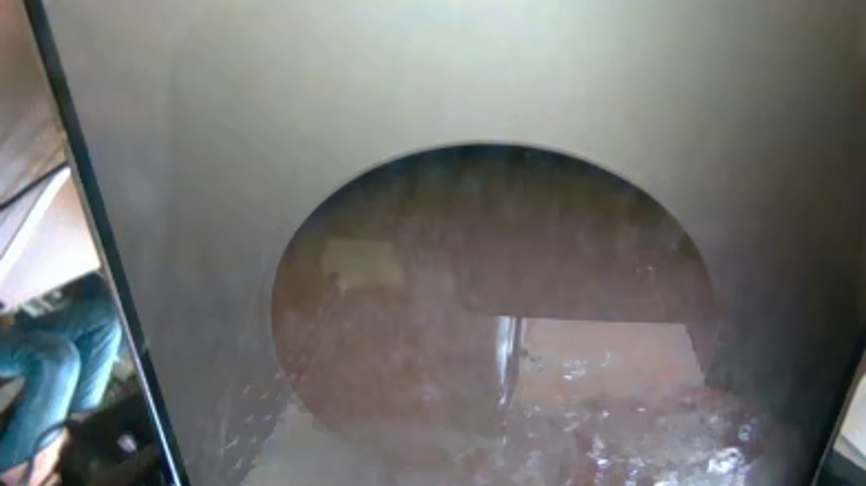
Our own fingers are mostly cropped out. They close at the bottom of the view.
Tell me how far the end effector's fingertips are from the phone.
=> The gap is 5cm.
